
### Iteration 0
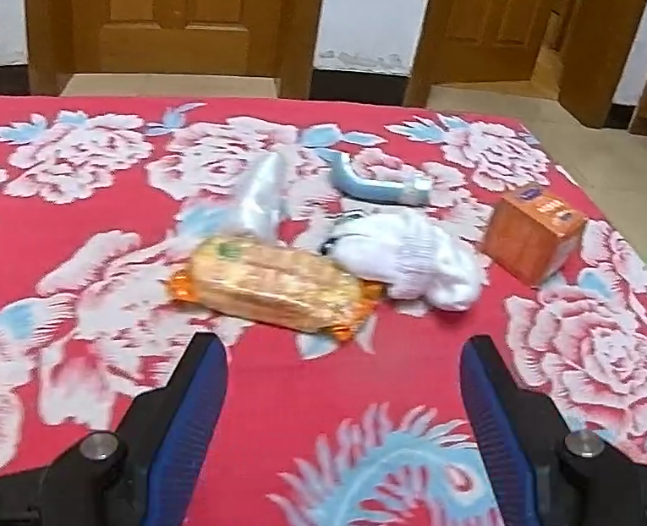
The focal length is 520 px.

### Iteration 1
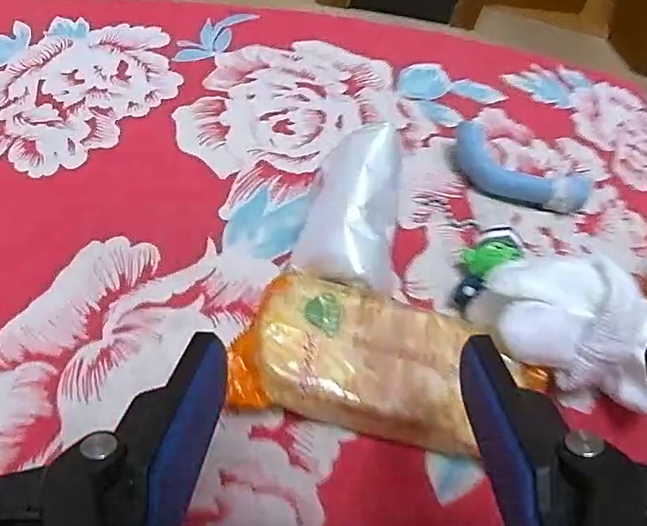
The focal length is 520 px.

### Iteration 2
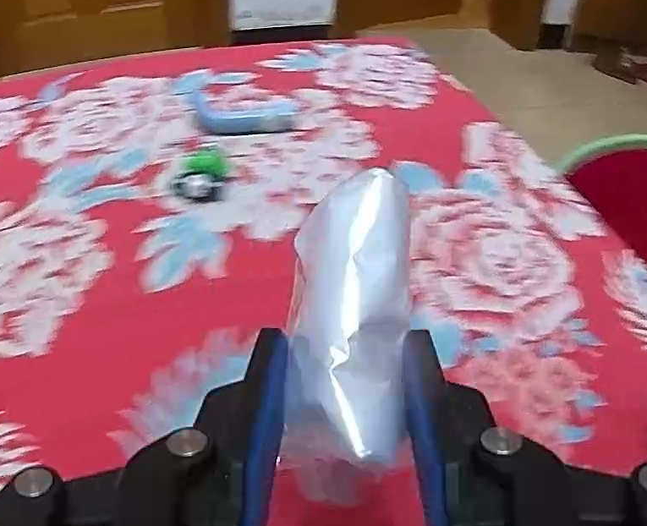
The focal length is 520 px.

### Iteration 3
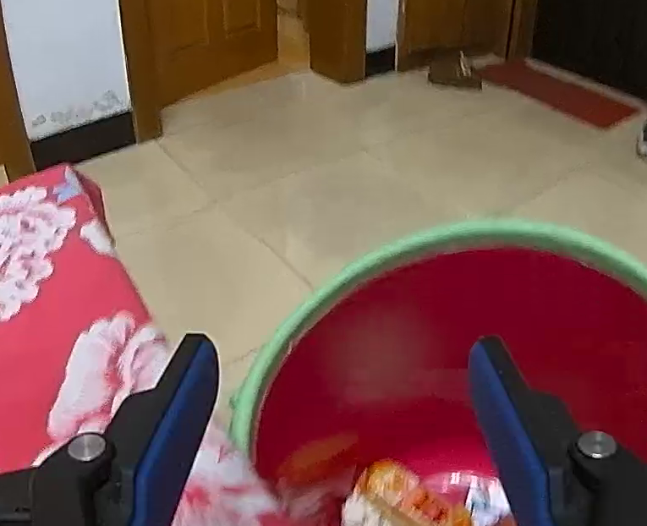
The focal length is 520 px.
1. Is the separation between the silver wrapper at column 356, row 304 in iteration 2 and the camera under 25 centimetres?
Yes.
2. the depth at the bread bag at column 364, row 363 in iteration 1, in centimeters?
14.8
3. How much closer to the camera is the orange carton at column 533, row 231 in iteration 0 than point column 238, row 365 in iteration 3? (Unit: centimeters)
61.6
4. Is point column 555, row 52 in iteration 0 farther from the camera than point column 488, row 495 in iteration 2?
Yes.
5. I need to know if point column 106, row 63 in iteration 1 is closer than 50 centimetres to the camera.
Yes.
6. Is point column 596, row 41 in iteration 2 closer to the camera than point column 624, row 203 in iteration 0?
No.
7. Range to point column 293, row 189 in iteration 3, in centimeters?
137.2
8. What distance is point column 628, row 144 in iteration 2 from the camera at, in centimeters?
41.2
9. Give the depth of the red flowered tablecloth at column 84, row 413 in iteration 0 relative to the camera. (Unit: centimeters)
20.5
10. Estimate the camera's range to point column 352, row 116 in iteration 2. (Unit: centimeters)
37.3
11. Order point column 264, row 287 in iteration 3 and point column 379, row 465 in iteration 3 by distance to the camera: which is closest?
point column 379, row 465 in iteration 3
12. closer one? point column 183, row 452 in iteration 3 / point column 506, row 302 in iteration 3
point column 183, row 452 in iteration 3
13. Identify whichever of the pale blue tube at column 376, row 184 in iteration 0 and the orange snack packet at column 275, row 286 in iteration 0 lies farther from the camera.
pale blue tube
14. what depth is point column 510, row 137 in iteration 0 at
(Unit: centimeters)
48.1
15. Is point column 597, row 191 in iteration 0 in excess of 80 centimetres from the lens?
Yes.
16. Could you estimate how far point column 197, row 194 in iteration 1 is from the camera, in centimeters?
20.3
